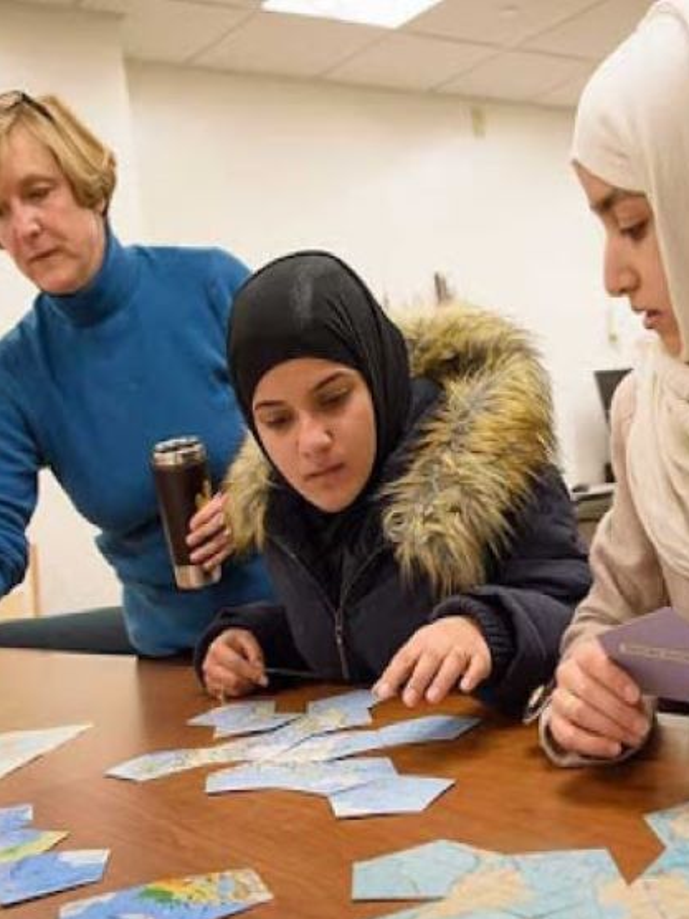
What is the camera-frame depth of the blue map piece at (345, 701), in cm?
138.6
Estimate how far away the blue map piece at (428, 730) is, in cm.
121.1
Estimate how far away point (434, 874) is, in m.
0.831
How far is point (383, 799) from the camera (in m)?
1.002
